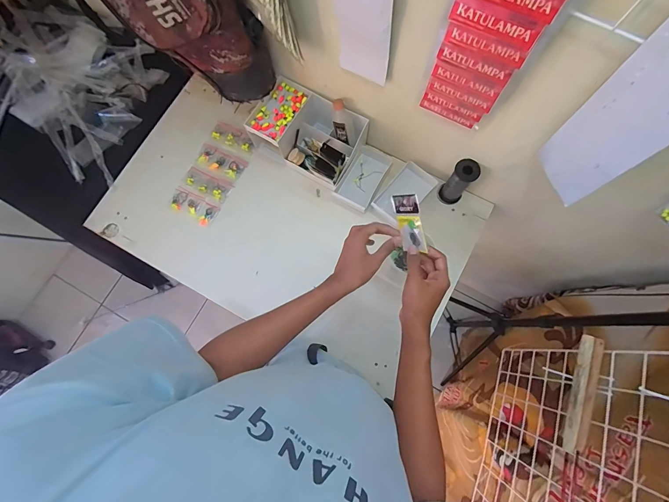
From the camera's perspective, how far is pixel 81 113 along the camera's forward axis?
31.20 inches

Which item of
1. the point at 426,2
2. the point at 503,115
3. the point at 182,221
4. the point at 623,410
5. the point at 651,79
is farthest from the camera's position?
the point at 182,221

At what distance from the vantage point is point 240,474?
0.23 metres

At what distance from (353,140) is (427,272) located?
1.164 ft

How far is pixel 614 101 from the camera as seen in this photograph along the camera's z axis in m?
0.37

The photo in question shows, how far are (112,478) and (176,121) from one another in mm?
815

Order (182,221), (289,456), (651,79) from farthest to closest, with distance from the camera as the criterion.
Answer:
(182,221) > (651,79) > (289,456)

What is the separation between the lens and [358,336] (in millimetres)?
693

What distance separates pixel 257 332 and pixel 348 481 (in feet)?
0.77

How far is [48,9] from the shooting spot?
0.85m

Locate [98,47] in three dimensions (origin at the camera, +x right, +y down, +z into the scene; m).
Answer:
(-0.598, -0.514, 0.824)

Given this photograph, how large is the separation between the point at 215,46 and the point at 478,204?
611 mm

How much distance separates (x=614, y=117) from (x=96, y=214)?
38.05 inches

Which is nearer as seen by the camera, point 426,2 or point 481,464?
point 426,2

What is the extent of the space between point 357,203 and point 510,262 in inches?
24.60

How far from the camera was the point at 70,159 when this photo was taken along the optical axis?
756mm

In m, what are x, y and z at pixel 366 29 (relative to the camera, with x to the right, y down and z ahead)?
(0.048, -0.332, 0.487)

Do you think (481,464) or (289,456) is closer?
(289,456)

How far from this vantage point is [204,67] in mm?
618

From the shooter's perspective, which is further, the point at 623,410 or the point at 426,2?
the point at 623,410

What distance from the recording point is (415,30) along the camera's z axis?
1.533 feet

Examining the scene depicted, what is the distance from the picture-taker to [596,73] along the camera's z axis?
0.40m

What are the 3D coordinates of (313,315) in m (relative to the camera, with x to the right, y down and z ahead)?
(-0.032, 0.098, 0.491)
